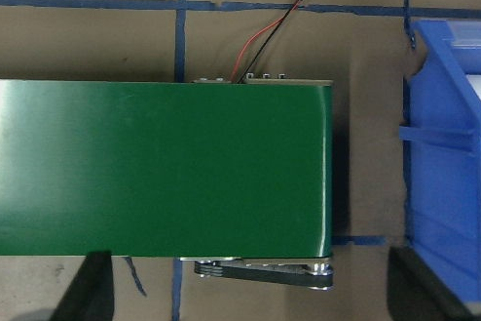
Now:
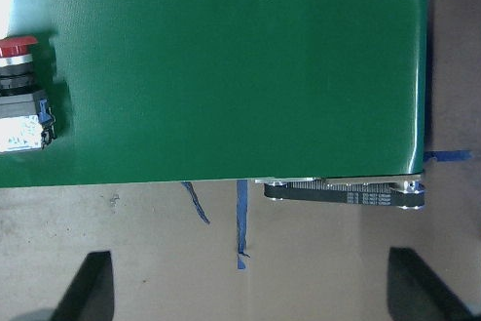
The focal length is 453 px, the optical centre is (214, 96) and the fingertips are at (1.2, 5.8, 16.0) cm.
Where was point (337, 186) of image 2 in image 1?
[256, 266]
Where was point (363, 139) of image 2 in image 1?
[277, 224]
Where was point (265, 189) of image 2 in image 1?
[195, 266]
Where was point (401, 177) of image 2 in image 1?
[311, 259]
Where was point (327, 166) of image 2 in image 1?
[244, 247]
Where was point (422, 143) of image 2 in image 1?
[330, 230]
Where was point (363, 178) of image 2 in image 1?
[277, 259]
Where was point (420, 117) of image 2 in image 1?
[327, 207]
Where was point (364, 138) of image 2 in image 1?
[278, 223]
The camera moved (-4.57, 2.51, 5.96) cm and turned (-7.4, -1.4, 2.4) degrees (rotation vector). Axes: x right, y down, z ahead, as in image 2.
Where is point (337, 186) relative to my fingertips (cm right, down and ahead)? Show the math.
Match in image 1: (256, 266)
Lens distortion: small
Corrected for the turn = (256, 266) rotated by (7.4, 1.4, -2.4) degrees = (271, 200)
Shift in x = 271 − 337 = -66 px
Pixels from centre = 271 − 214 = 57 px
Depth = (focal length × move right − pixels from centre × move ahead) ÷ shift = (453 × (-4.57) − 57 × 5.96) ÷ (-66) = (-2070.21 − 339.72) ÷ (-66) = -2409.93 ÷ (-66) = 36.5 cm
Right of the camera = (x − centre x) × depth ÷ focal length = (337 − 214) × 36.5 ÷ 453 = 9.9 cm
Down from the camera = (y − centre y) × depth ÷ focal length = (186 − 96) × 36.5 ÷ 453 = 7.3 cm
From the fingertips = (right, down, depth) − fingertips = (9.9, 7.3, 36.5) − (1.2, 5.8, 16.0) = (8.7, 1.5, 20.5) cm
If I closed now, would that point be between the fingertips? no
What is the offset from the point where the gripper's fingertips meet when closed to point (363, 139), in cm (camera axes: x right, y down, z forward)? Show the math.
Match in image 1: (277, 224)
Lens distortion: small
Corrected for the turn = (277, 224) rotated by (7.4, 1.4, -2.4) degrees = (290, 160)
Shift in x = 290 − 363 = -73 px
Pixels from centre = 290 − 214 = 76 px
Depth = (focal length × move right − pixels from centre × move ahead) ÷ shift = (453 × (-4.57) − 76 × 5.96) ÷ (-73) = (-2070.21 − 452.96) ÷ (-73) = -2523.17 ÷ (-73) = 34.6 cm
Right of the camera = (x − centre x) × depth ÷ focal length = (363 − 214) × 34.6 ÷ 453 = 11.4 cm
Down from the camera = (y − centre y) × depth ÷ focal length = (139 − 96) × 34.6 ÷ 453 = 3.3 cm
From the fingertips = (right, down, depth) − fingertips = (11.4, 3.3, 34.6) − (1.2, 5.8, 16.0) = (10.2, -2.5, 18.6) cm
If I closed now, would that point be between the fingertips? no
